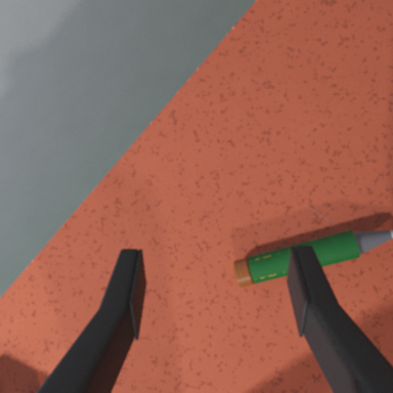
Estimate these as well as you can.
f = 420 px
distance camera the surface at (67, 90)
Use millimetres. approx. 735 mm
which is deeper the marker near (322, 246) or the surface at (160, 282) the surface at (160, 282)
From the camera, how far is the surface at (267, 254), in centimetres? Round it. approx. 25 cm
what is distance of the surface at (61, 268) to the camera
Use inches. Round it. approx. 12 in
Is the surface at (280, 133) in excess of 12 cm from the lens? yes
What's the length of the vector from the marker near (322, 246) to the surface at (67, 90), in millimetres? approx. 615 mm
